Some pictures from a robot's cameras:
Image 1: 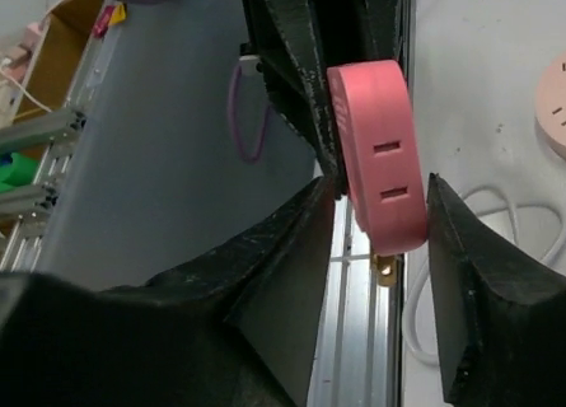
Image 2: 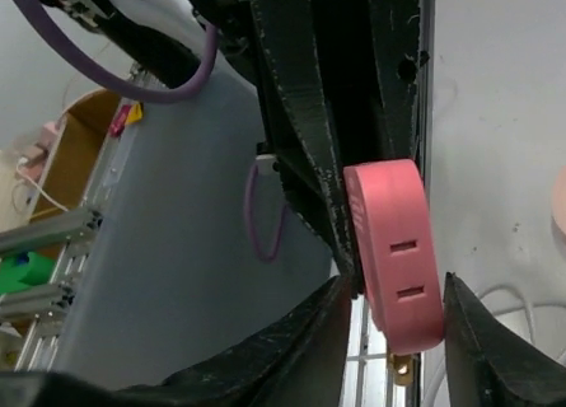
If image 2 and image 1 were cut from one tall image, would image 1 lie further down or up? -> down
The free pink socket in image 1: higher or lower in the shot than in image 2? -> higher
